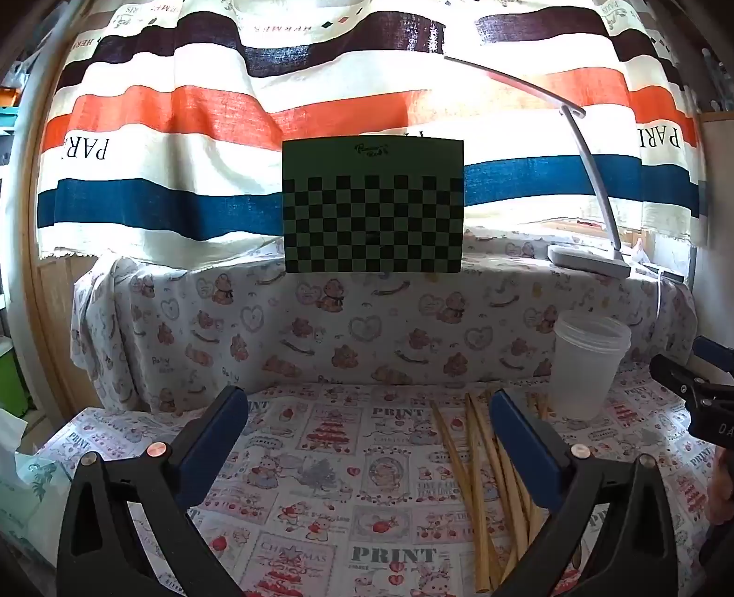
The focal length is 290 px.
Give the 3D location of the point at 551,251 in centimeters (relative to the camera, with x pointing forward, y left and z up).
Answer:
(33.8, -25.9, 6.7)

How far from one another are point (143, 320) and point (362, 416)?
32.4cm

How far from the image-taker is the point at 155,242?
278 millimetres

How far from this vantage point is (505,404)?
8.7 cm

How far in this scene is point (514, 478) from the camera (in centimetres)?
17.9

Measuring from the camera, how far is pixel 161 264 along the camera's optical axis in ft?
0.951

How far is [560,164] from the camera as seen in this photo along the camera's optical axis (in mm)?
338

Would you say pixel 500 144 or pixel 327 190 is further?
pixel 500 144

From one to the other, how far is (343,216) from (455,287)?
0.456 feet

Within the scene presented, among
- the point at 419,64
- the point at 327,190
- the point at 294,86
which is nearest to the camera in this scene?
the point at 327,190

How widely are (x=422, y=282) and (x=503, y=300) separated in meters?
0.099

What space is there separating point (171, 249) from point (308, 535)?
0.334 metres

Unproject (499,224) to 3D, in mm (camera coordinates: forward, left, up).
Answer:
(391, -201, 113)

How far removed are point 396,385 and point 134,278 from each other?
38.6 cm

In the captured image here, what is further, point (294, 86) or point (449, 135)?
point (449, 135)

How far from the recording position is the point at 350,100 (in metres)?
0.293

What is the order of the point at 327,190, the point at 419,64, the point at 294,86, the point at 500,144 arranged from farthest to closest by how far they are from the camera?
the point at 500,144
the point at 419,64
the point at 294,86
the point at 327,190

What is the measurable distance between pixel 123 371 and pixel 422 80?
64.8 cm

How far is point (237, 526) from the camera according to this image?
0.138m

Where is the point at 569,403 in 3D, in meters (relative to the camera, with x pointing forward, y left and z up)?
(0.240, -0.222, -0.113)

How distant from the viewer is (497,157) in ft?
1.187

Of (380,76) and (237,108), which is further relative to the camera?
(380,76)

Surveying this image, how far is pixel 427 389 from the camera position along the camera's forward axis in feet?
1.059
